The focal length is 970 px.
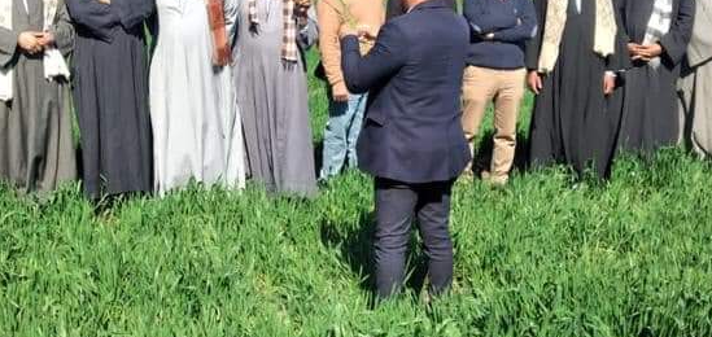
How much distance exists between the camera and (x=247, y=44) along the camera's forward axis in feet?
19.9

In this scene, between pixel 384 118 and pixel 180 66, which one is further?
pixel 180 66

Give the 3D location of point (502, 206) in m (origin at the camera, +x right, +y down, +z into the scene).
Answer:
(0.84, 0.22, 5.68)

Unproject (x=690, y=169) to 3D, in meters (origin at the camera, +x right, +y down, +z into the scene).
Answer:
(2.23, 0.01, 6.68)

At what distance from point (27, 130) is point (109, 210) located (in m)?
0.73

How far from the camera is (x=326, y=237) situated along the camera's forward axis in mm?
5162

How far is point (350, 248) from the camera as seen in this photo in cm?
497

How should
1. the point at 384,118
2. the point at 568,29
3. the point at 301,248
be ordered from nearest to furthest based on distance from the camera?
the point at 384,118 → the point at 301,248 → the point at 568,29

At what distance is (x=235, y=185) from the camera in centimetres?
599

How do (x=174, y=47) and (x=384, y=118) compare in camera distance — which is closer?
(x=384, y=118)

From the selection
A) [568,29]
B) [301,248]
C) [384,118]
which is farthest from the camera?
[568,29]

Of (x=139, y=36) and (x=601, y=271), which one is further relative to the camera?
(x=139, y=36)

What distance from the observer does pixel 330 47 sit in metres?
6.17

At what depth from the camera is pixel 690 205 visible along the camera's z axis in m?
5.85

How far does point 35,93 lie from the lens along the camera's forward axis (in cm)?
562

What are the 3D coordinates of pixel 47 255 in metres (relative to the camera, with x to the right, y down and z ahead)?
(-1.46, 0.41, 4.49)

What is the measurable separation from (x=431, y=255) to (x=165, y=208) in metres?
1.68

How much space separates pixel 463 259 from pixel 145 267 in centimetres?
161

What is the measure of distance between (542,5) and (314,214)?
256 cm

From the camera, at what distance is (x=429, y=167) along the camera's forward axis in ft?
13.2

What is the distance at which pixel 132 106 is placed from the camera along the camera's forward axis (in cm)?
568

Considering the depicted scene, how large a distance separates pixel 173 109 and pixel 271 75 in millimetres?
667

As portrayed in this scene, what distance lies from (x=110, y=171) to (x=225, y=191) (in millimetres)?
690
